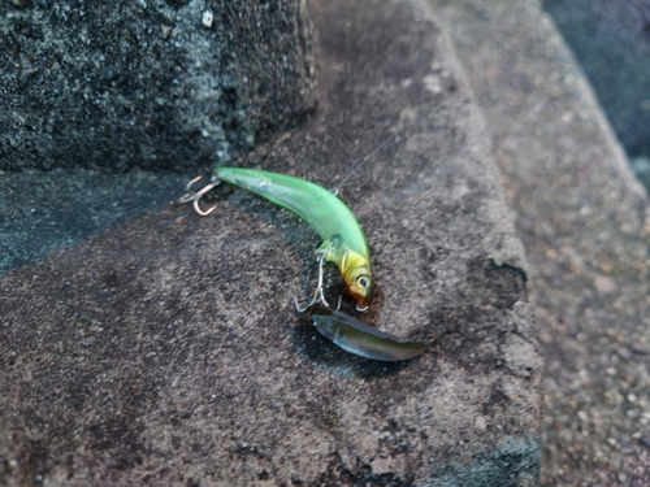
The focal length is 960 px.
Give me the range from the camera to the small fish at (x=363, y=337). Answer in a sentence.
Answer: The small fish at (x=363, y=337) sits about 39.7cm away.
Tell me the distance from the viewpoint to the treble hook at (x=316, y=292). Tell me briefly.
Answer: Close to 40.8cm.
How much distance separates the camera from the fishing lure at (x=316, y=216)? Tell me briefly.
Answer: Close to 43.2cm.
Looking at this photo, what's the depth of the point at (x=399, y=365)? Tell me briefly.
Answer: Approximately 40.1cm.
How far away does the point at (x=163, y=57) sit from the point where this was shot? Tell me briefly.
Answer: Around 41.1cm.
